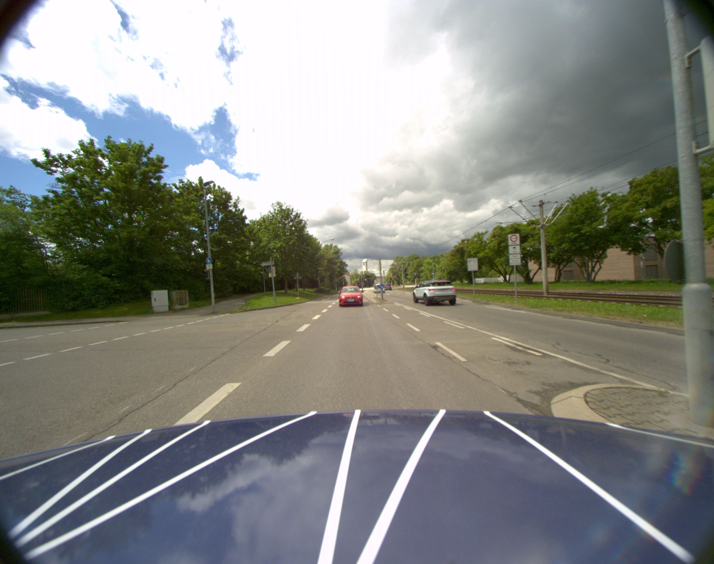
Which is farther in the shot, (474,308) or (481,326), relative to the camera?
(474,308)

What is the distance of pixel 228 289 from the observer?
95.4ft

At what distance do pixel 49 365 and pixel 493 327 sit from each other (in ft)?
40.4

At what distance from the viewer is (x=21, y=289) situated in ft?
48.3

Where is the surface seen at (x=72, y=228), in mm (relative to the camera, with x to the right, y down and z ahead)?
(-21802, -4268, 19147)

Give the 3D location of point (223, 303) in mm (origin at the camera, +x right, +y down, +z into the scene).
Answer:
(-12531, 1720, 23253)

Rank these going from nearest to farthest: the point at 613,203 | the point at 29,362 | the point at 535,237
the point at 29,362, the point at 613,203, the point at 535,237

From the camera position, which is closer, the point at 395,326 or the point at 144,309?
the point at 395,326

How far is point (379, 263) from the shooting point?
68.2 feet

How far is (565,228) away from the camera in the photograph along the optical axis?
21603 mm

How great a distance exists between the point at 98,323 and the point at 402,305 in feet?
57.8

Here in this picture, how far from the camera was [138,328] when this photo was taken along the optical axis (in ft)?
38.5

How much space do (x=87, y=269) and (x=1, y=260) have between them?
5369 millimetres

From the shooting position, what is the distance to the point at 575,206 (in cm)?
2195

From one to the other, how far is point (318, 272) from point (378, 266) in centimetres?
2275

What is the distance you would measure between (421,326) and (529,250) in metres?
25.2

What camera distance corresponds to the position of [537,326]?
27.5 ft

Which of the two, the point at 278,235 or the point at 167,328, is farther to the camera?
the point at 278,235

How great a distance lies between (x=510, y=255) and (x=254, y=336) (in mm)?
13116

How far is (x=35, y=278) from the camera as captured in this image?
14141mm

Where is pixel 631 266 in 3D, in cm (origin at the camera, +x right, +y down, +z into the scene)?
(3701, -246, 3395)

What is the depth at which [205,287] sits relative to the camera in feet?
86.2

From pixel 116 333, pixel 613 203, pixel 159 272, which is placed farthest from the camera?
pixel 159 272
